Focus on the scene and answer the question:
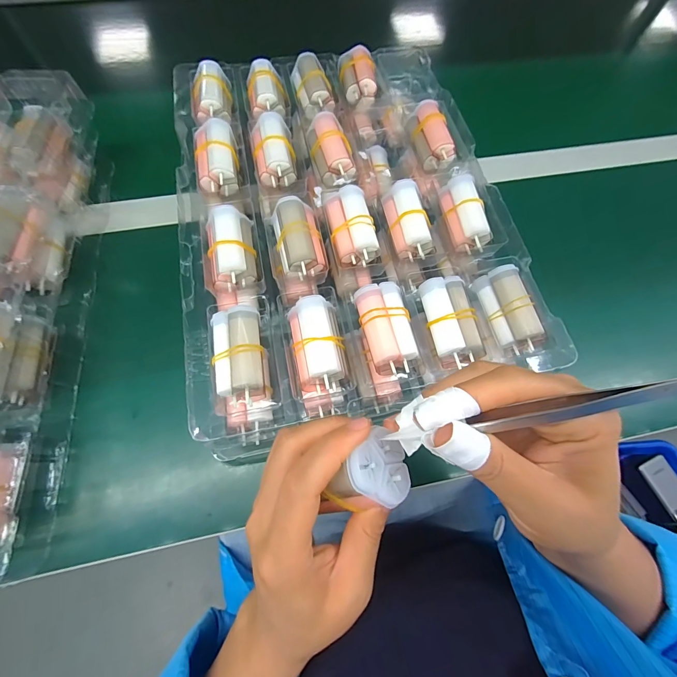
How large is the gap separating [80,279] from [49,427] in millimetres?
136

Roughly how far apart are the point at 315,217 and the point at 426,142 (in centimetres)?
13.4

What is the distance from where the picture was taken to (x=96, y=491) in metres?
0.25

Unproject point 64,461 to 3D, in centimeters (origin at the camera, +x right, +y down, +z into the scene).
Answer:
(-21.3, 9.6, 26.0)

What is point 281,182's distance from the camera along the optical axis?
12.12 inches

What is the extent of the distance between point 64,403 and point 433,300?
0.31m

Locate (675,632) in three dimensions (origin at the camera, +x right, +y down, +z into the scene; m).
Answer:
(0.188, 0.164, 0.187)

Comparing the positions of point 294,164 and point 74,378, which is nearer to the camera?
point 74,378

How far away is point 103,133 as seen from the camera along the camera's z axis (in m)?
0.97

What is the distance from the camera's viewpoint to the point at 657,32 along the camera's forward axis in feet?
5.36

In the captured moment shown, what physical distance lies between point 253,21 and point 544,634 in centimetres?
157.8

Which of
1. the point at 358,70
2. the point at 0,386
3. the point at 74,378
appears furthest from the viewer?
the point at 358,70

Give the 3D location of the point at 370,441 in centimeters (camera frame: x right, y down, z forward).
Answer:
(1.6, 5.0, 16.2)

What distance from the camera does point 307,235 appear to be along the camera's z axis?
0.896 ft

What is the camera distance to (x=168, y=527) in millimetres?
245

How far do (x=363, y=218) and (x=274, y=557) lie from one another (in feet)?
0.77

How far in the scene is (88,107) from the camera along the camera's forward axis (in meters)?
0.30

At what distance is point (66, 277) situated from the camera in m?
0.30

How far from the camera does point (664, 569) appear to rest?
0.653 feet

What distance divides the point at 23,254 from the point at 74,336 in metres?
0.07

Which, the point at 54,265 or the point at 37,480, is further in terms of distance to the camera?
the point at 54,265

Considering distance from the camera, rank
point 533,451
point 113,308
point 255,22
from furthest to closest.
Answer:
point 255,22 → point 113,308 → point 533,451

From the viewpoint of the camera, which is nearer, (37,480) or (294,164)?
(37,480)
